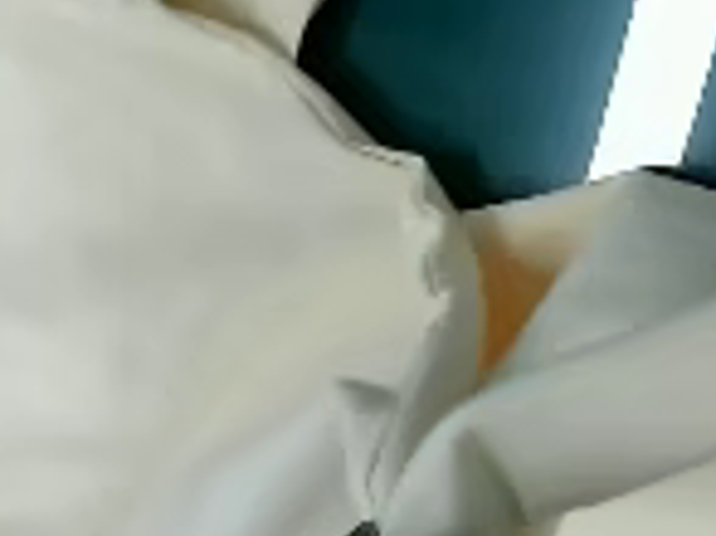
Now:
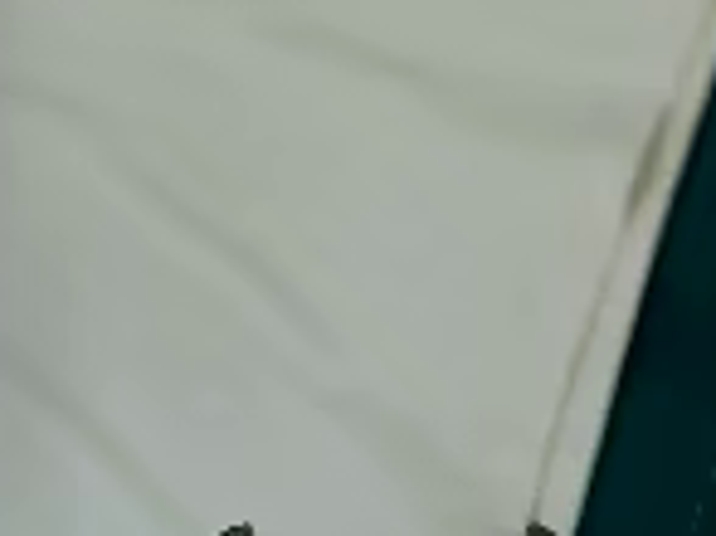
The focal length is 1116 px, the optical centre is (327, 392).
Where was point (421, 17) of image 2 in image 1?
out of view
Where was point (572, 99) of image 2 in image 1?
out of view
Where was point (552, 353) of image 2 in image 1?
out of view
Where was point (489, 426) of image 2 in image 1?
out of view
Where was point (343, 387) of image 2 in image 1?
out of view
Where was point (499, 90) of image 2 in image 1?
out of view
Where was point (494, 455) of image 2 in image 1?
out of view
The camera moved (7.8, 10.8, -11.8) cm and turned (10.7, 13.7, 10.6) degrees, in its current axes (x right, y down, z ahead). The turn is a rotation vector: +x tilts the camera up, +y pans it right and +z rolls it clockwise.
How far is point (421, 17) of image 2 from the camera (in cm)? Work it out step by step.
In image 1: out of view, so can't triangulate
Estimated depth ≈ 33.8 cm
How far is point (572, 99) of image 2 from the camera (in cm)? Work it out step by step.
In image 1: out of view, so can't triangulate
Estimated depth ≈ 32.8 cm
